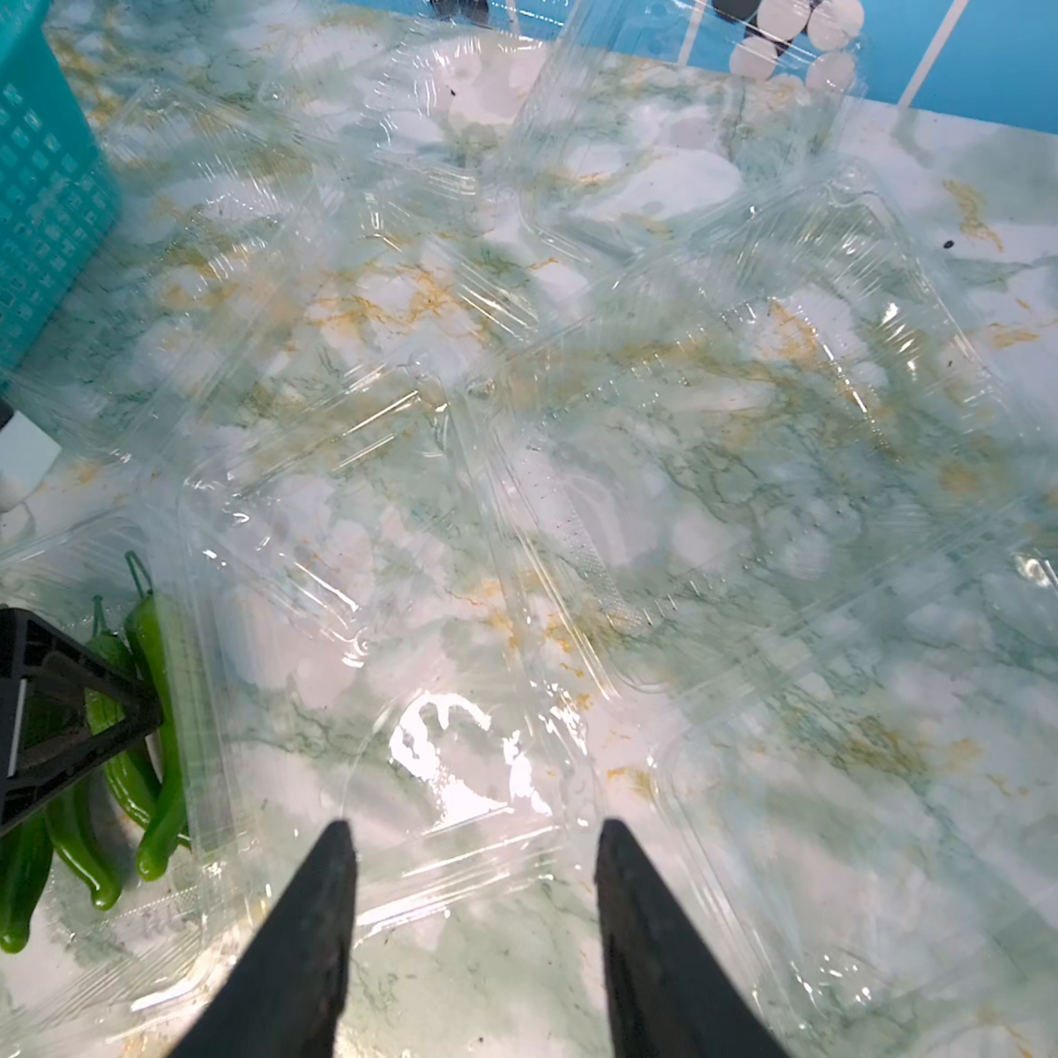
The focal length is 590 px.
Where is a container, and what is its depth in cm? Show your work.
Location: (687, 100)
Endpoints: (516, 129), (838, 129)
Span in pixels = 838 - 516 = 322 px
True span: about 16.8 cm
Depth = focal length * true span / span in pixels = 590 * 16.8 / 322 = 30.8 cm
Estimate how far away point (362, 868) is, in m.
0.240
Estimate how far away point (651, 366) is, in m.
0.285
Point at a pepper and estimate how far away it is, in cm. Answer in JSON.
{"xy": [64, 843], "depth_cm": 24.7}
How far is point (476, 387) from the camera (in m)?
0.295
